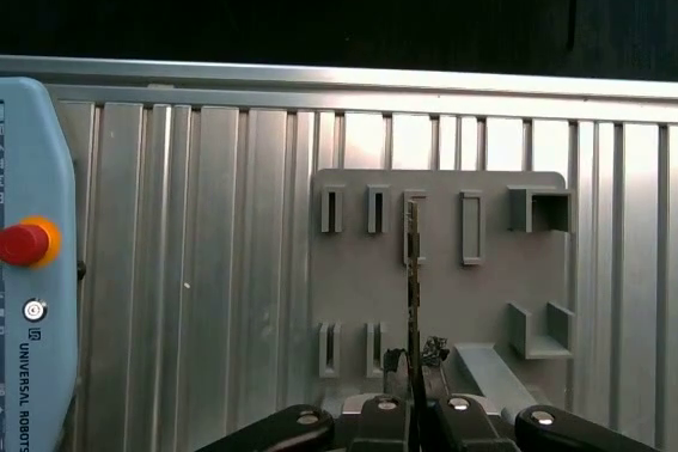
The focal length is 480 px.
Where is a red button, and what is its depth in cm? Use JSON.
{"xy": [25, 243], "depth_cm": 32.6}
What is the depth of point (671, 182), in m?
0.402
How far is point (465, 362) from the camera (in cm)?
34.8
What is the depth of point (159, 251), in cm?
38.3
